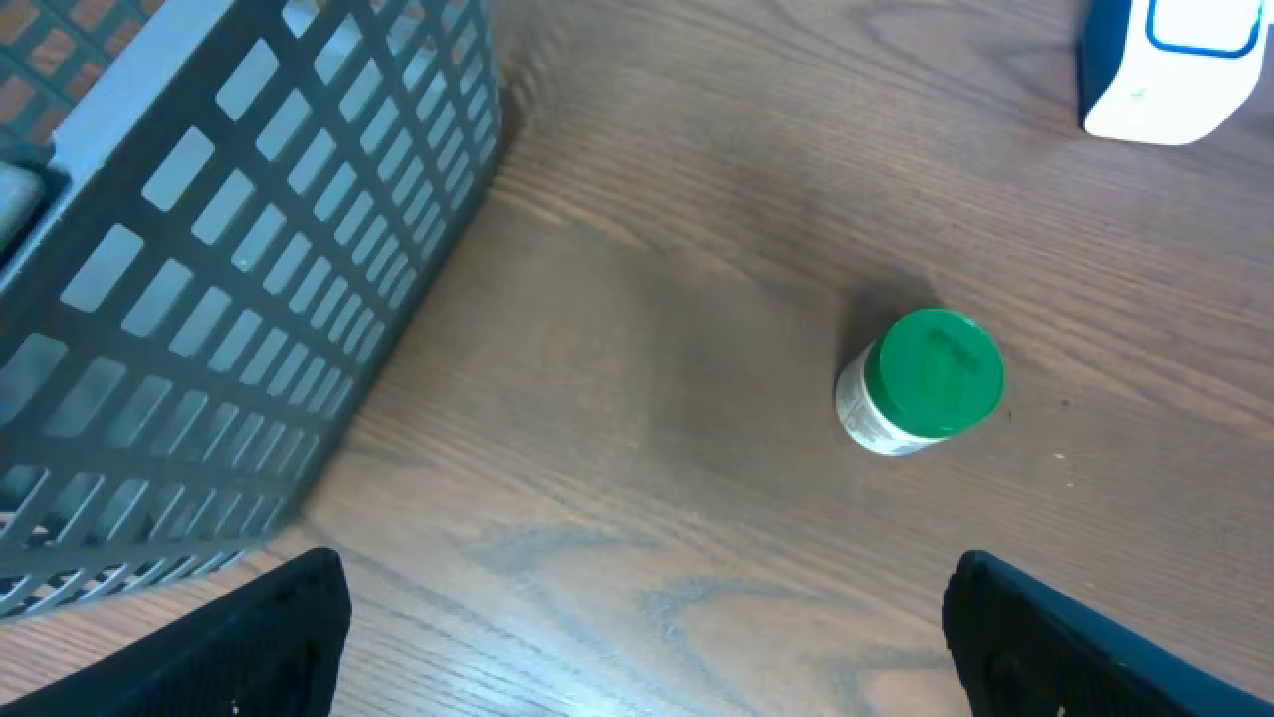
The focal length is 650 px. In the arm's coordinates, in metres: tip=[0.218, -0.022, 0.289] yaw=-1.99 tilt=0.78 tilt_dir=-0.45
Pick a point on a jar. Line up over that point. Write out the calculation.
Jar: pixel (922, 381)
Where the gripper would land: (623, 578)
Gap right in the image ≈ 0.152 m
Gap up in the image ≈ 0.096 m
Image right, in the arm's axes = (cos(yaw), sin(yaw)) = (cos(-1.99), sin(-1.99)) = (-0.407, -0.913)
Image up, in the arm's axes = (-sin(yaw), cos(yaw)) = (0.913, -0.407)
Move = gap right * image right + gap up * image up = 0.152 * (-0.407, -0.913) + 0.096 * (0.913, -0.407) = (0.026, -0.178) m
Goal = tip + move = (0.218, -0.022) + (0.026, -0.178) = (0.244, -0.200) m
Distance to move = sqrt(0.026^2 + (-0.178)^2) = 0.180 m
Already lined up (within 0.02 m)? 0.180 >= 0.02, so no
